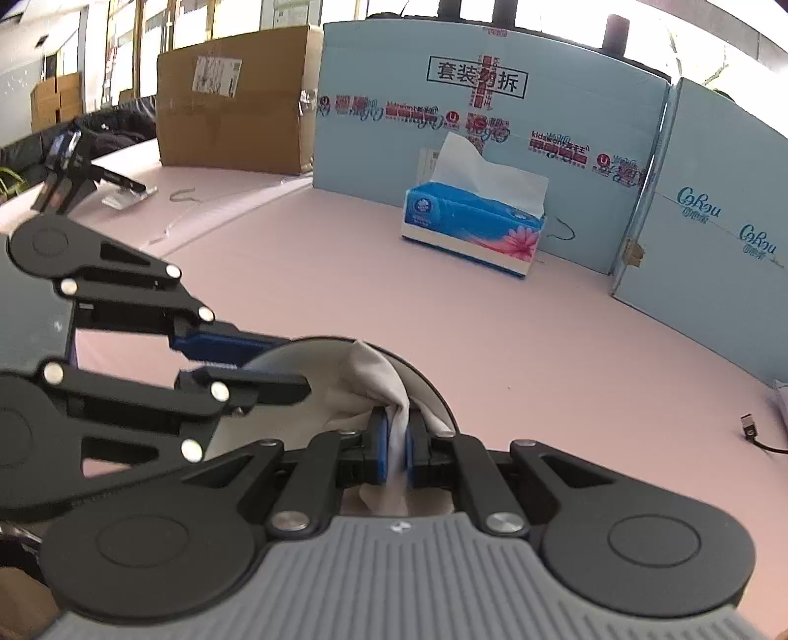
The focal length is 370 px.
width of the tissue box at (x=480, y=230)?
About 7.1 cm across.
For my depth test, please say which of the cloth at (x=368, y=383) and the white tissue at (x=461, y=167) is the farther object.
The white tissue is deeper.
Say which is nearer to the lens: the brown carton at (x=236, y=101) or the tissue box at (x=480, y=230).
Looks like the tissue box.
